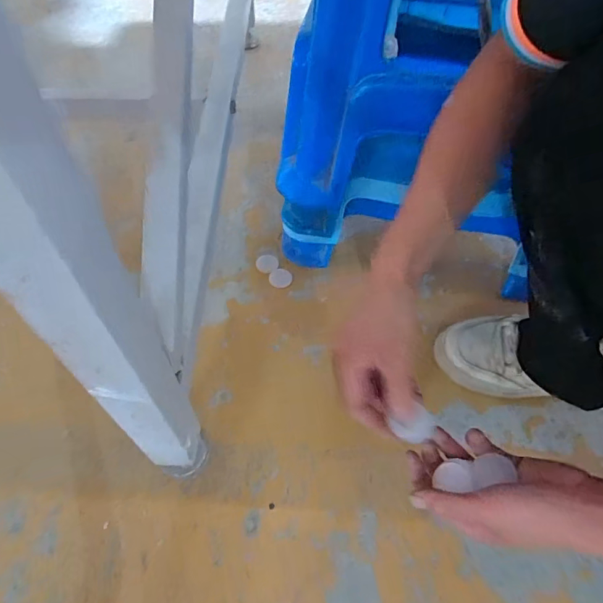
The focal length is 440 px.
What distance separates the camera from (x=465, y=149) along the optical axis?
0.338 meters

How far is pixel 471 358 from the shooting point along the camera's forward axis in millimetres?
514

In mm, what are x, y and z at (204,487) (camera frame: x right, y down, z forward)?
(-104, 198, 473)

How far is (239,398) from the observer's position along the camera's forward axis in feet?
1.759

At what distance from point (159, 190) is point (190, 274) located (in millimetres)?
118

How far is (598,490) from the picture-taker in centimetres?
31.5

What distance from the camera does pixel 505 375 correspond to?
0.500m

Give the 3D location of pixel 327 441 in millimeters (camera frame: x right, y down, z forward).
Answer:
(29, 160, 515)

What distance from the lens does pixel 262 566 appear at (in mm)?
440

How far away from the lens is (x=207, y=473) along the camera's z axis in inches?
18.97

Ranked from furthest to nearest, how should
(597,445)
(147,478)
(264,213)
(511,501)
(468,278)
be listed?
(264,213), (468,278), (597,445), (147,478), (511,501)

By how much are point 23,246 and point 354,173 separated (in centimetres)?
38.2

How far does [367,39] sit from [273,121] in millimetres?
469

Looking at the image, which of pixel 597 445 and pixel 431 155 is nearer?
pixel 431 155

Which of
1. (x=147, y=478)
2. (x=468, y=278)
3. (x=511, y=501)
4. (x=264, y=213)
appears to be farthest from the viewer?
(x=264, y=213)

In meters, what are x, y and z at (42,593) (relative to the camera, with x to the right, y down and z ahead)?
(-0.246, 0.277, 0.419)

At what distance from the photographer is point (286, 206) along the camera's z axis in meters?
0.571

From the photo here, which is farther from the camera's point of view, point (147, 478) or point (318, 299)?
point (318, 299)

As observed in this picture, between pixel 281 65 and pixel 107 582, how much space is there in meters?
0.959

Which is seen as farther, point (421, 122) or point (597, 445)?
point (597, 445)

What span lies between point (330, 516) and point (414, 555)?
87 millimetres

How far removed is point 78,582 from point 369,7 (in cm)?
59.4

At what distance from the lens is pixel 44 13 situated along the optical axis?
3.524ft
